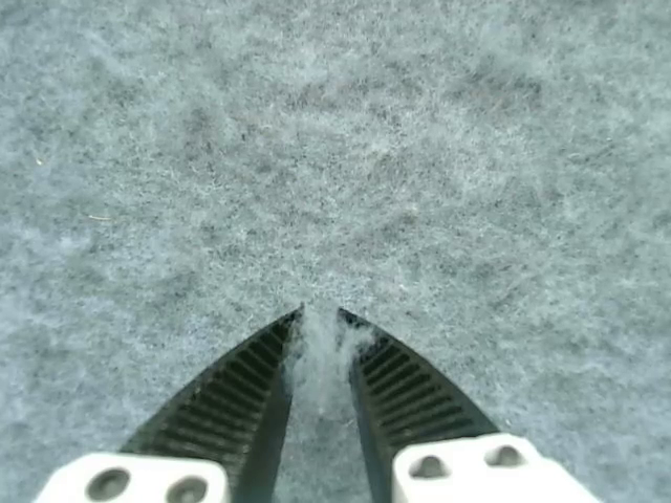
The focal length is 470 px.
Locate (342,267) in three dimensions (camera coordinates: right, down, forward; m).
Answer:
(0.002, 0.005, 0.142)

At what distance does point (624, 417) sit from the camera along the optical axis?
13.7cm

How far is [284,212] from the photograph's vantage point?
0.471 ft

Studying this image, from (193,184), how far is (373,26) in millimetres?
75

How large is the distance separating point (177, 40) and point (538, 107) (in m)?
0.114

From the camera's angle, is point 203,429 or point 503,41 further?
point 503,41

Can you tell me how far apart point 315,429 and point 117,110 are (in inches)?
4.47

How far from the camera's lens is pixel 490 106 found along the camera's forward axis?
146 mm

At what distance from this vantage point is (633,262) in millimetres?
141

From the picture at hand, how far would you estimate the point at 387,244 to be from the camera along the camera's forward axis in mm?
142

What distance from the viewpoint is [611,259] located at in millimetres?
141

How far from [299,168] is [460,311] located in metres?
0.065

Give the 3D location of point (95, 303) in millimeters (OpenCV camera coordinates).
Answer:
(-71, 16, 142)

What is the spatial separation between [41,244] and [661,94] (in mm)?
194

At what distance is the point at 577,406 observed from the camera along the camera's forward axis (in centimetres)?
13.7

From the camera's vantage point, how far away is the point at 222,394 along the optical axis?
0.096m

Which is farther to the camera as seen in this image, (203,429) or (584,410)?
(584,410)

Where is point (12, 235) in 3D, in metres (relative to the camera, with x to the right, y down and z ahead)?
(-0.098, -0.005, 0.144)

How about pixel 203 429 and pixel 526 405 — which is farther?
pixel 526 405

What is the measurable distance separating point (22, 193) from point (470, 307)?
0.139 meters

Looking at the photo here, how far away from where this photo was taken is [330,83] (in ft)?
0.483
